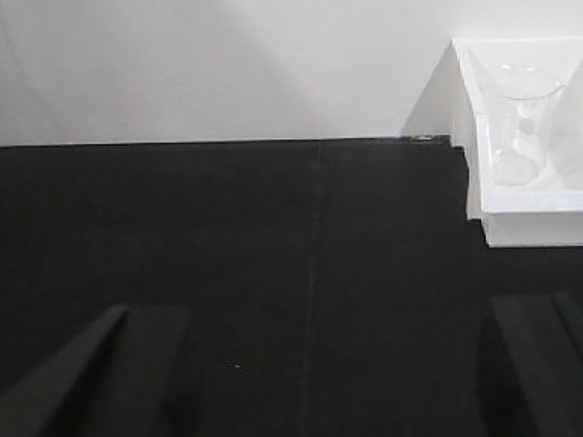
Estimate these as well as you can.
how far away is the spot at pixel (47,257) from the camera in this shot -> 0.668 m
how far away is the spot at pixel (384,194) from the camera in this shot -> 0.712 m
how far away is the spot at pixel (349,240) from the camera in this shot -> 0.656 m
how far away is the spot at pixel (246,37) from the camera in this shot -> 0.753 m
